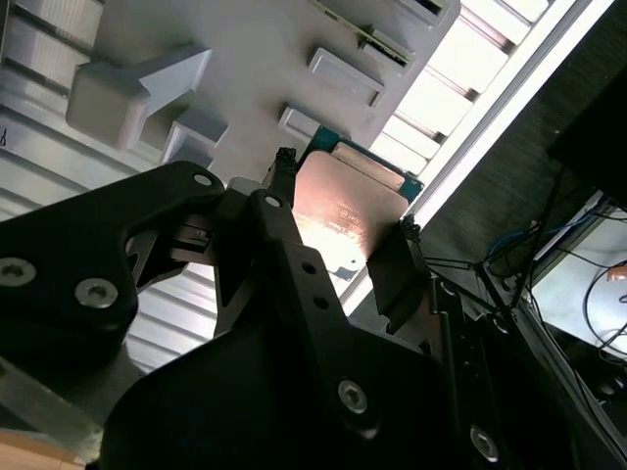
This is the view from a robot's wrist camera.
### Is it the case that pixel <521, 216> lies farther from the camera than pixel <72, 49>?
yes

### From where this photo was taken, how far away is pixel <127, 156> (mm)?
It's 333 millimeters away.

### Estimate how far pixel <181, 227> lies from pixel <418, 118> in the physical scene. (in mm)
Roughly 260 millimeters in a straight line.

### dist pixel <521, 216> to pixel <72, 49> (mm)?
I get 1355 millimeters.

### Please tell me the depth of pixel <476, 287> as seen from the camera. (in mm)
It's 1314 millimeters away.

